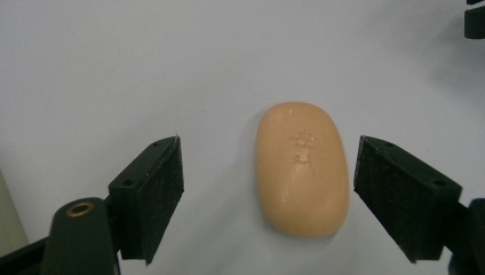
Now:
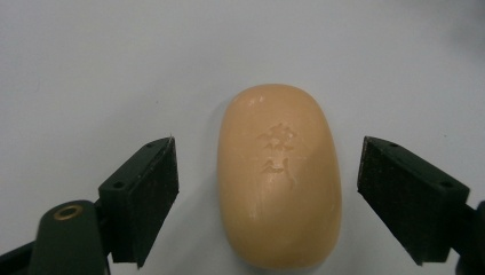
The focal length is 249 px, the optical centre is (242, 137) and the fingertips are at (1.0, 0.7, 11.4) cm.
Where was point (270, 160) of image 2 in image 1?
[297, 154]
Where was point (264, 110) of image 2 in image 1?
[292, 120]
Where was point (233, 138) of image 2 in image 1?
[269, 138]
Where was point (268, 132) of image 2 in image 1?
[296, 135]
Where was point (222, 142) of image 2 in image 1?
[259, 141]
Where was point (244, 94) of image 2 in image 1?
[276, 108]
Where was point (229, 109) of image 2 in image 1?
[264, 118]
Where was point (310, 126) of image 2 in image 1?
[326, 133]
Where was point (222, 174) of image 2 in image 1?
[260, 164]
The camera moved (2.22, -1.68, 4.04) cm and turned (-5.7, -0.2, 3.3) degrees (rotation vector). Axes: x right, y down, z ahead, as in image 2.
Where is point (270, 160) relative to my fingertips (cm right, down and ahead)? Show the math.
Match in image 1: (297, 154)
Lens distortion: small
With the camera's turn undone = (297, 154) rotated by (5.7, 0.2, -3.3) degrees = (298, 126)
Disparity in y = 126 - 160 = -34 px
Pixels from centre = 126 - 137 = -11 px
Depth = (focal length × move down - pixels from centre × move ahead) / disparity = (249 × (-1.68) - (-11) × 4.04) / (-34) = (-418.32 - (-44.44)) / (-34) = -373.88 / (-34) = 11.0 cm
Right of the camera = (x - centre x) × depth / focal length = (270 - 242) × 11.0 / 249 = 1.2 cm
Down from the camera = (y - centre y) × depth / focal length = (160 - 137) × 11.0 / 249 = 1.0 cm
From the fingertips = (right, down, depth) - fingertips = (1.2, 1.0, 11.0) - (1.0, 0.7, 11.4) = (0.2, 0.3, -0.4) cm
Would the fingertips close on that exact spot? yes
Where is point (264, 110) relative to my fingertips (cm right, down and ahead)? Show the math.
Match in image 1: (292, 120)
Lens distortion: small
With the camera's turn undone = (292, 120) rotated by (5.7, 0.2, -3.3) degrees = (292, 92)
Disparity in x = 292 - 264 = 28 px
Pixels from centre = 292 - 242 = 50 px
Depth = (focal length × move right - pixels from centre × move ahead) / disparity = (249 × 2.22 - 50 × 4.04) / 28 = (552.78 - 202) / 28 = 350.78 / 28 = 12.5 cm
Right of the camera = (x - centre x) × depth / focal length = (264 - 242) × 12.5 / 249 = 1.1 cm
Down from the camera = (y - centre y) × depth / focal length = (110 - 137) × 12.5 / 249 = -1.4 cm
From the fingertips = (right, down, depth) - fingertips = (1.1, -1.4, 12.5) - (1.0, 0.7, 11.4) = (0.1, -2.1, 1.1) cm
Would the fingertips close on that exact spot? no
